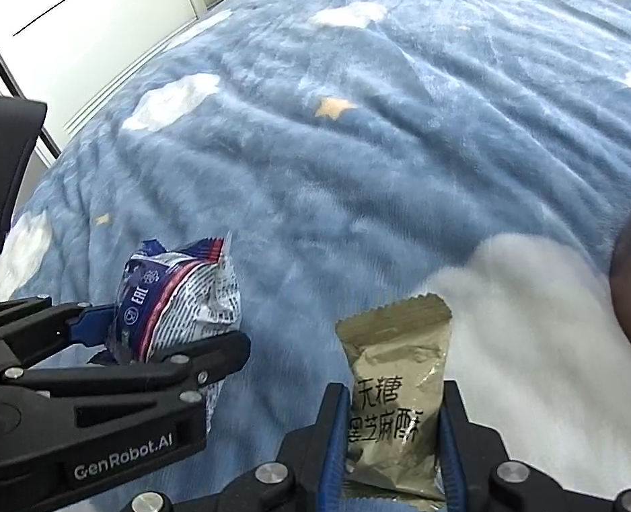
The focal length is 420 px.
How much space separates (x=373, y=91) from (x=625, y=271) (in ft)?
0.779

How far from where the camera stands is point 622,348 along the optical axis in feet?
0.472

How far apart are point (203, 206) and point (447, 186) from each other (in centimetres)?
17.0

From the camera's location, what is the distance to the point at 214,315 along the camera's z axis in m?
0.170

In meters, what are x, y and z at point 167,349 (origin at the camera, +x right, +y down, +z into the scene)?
(-0.057, 0.034, 0.149)

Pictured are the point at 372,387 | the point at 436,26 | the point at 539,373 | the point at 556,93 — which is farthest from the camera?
the point at 436,26

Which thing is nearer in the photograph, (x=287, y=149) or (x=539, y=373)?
(x=539, y=373)

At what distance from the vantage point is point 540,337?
162 millimetres

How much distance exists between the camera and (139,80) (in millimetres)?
600

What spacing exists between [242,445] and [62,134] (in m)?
1.027

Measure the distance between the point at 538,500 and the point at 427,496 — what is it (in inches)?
1.65

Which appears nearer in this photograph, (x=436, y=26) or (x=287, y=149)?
(x=287, y=149)

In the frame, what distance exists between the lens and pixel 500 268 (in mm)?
188

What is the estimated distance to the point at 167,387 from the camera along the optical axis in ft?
0.425

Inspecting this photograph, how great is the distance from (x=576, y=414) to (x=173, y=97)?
0.512 m

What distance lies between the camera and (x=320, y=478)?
7.7cm

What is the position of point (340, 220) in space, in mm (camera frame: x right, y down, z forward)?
(14, -21, 243)

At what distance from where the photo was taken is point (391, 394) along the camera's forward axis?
0.102m

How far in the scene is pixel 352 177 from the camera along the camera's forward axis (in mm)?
260

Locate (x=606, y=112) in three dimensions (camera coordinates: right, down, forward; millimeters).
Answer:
(206, -112, 235)

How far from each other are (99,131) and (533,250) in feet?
1.799

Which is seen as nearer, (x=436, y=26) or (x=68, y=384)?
(x=68, y=384)

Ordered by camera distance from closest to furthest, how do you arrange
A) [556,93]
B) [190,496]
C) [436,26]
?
[190,496] → [556,93] → [436,26]
